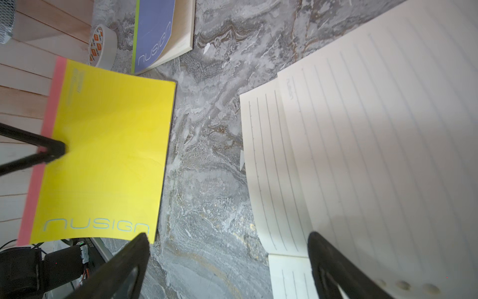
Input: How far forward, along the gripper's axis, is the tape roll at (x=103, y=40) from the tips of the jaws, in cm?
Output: It's 33.6cm.
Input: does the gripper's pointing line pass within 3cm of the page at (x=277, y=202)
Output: no
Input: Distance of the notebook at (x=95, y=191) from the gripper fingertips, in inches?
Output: About 8.1in.
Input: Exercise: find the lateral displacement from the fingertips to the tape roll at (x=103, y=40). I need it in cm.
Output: Approximately 26.4cm to the left.
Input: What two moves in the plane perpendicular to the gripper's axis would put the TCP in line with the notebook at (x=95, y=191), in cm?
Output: You'd move 17.2cm to the left and 5.3cm down.
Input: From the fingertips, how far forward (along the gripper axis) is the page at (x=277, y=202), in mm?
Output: 45mm or so.
